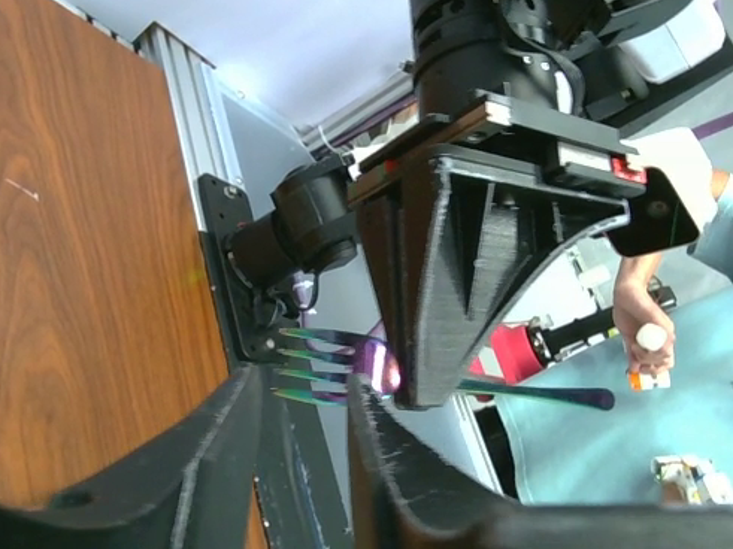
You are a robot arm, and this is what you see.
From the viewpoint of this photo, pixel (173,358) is 44.1 cm away.
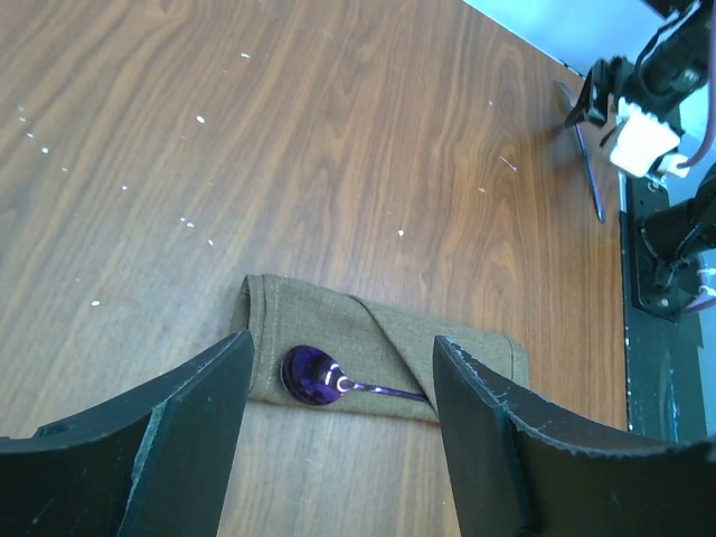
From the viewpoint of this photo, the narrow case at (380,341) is 33.2 cm away.
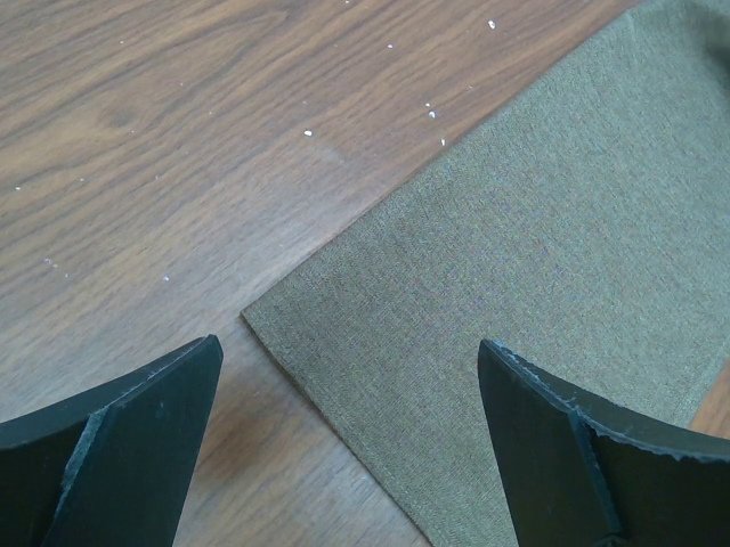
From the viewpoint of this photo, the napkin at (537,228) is 28.7 cm away.
